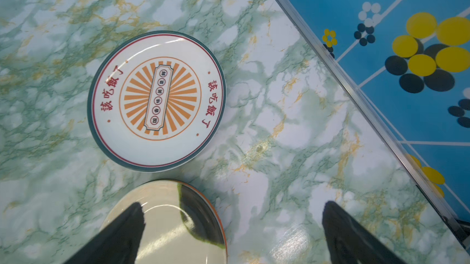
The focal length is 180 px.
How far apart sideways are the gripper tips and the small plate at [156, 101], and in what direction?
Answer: Close to 4.0 inches left.
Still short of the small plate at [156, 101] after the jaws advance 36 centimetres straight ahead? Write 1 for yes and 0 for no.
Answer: 0
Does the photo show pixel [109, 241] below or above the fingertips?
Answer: Pixel [109, 241] appears below the fingertips in the photo.
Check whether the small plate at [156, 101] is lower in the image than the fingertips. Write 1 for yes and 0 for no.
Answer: 0.
